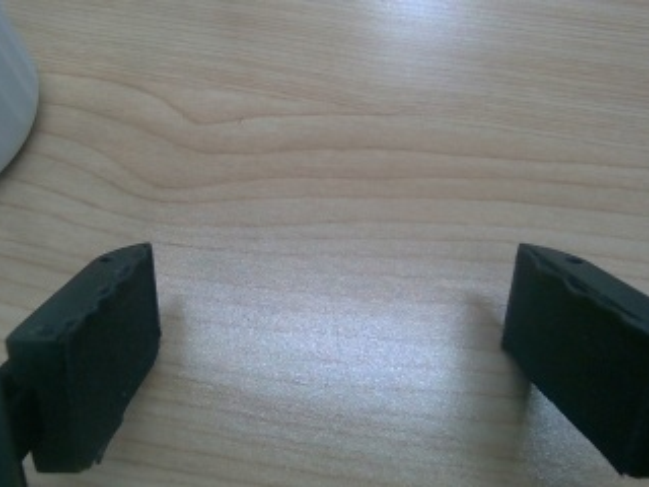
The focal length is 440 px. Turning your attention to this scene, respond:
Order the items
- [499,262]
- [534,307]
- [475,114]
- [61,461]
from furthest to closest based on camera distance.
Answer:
1. [475,114]
2. [499,262]
3. [534,307]
4. [61,461]

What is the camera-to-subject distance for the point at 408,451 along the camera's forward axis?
9.5 centimetres

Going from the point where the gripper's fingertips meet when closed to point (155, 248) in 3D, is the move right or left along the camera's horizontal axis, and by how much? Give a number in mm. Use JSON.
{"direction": "left", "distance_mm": 45}

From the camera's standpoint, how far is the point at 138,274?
0.08m

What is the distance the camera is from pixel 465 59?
0.498ft

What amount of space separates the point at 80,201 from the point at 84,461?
0.254ft

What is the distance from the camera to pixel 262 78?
143mm

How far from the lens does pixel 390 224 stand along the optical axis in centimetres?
12.0

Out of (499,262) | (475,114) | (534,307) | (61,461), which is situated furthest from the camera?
(475,114)

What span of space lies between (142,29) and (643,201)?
168 millimetres

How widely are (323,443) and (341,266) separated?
0.04 metres

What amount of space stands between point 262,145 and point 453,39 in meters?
0.08

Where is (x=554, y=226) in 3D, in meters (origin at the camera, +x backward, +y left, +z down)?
(-0.123, -0.062, -0.005)

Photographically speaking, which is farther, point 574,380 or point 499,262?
point 499,262

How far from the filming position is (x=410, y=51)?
0.500ft

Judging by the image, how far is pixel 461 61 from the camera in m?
0.15

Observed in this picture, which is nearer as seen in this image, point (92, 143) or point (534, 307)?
point (534, 307)

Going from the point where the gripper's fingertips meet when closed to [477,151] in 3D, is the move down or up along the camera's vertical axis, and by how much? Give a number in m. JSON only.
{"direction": "up", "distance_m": 0.034}

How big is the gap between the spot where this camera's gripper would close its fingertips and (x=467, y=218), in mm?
41

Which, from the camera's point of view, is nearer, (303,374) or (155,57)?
(303,374)

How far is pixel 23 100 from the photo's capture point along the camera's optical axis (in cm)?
11.7

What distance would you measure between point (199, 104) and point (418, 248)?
0.08 m

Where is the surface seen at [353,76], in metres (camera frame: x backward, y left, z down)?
(-0.146, -0.009, -0.055)

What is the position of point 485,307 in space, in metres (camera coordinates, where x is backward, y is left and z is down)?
(-0.111, -0.039, 0.016)

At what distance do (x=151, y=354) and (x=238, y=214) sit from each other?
0.04 meters

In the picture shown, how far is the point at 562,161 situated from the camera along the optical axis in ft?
0.44

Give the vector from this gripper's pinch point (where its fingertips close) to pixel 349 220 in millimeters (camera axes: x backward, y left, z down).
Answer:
(-7, -6, -13)
